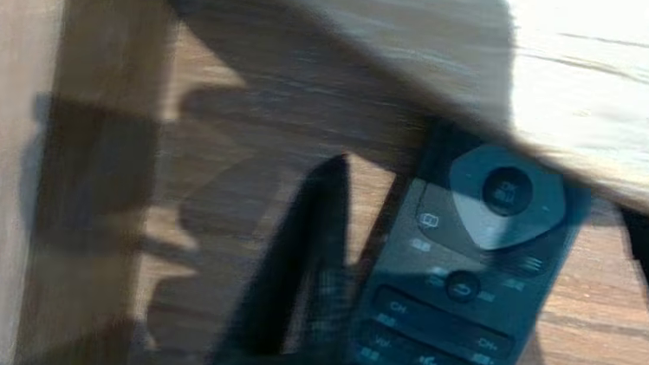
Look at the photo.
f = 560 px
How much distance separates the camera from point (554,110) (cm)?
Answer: 6.2 centimeters or so.
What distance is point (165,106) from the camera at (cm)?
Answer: Around 17.2 centimeters.
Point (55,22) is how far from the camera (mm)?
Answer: 105 millimeters from the camera.
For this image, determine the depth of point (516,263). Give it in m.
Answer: 0.140 meters, roughly.
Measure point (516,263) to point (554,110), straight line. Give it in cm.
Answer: I get 8.6 centimeters.
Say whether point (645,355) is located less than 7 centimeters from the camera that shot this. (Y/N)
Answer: N
